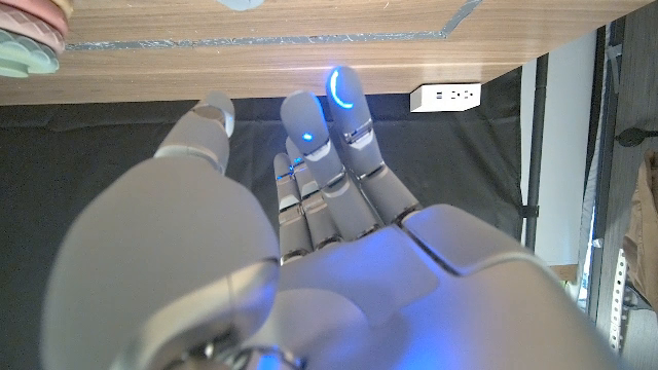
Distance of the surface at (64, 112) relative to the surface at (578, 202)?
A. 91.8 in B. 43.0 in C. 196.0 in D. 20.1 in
A
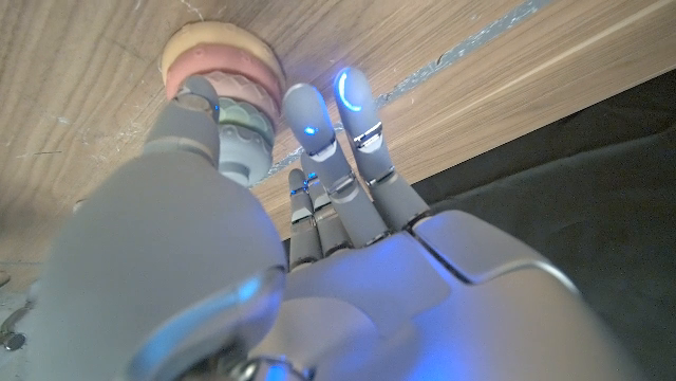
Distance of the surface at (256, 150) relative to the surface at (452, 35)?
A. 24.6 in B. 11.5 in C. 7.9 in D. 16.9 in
C
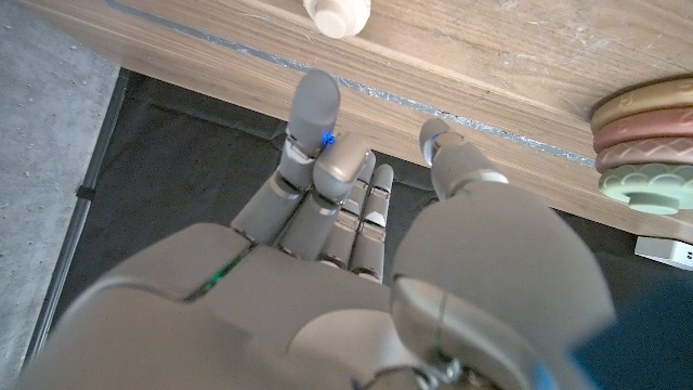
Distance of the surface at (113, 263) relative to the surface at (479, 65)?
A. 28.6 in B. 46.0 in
A
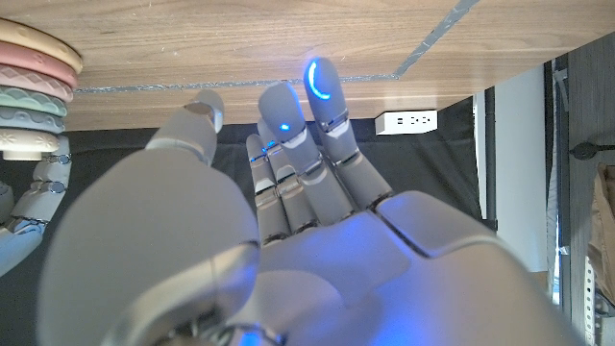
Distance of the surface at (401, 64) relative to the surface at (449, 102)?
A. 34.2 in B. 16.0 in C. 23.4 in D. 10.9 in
D
